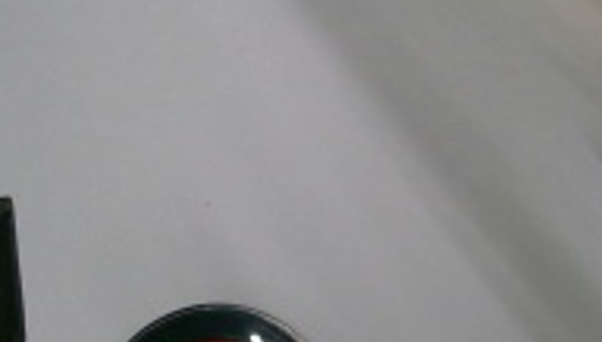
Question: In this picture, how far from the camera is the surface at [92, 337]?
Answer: 7.7 in

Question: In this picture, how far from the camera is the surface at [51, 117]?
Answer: 9.7 in

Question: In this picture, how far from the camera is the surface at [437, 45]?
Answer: 10.5 in

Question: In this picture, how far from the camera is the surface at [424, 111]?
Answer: 9.7 in

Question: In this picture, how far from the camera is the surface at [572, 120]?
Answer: 9.6 in

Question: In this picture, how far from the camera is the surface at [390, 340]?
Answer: 7.6 in

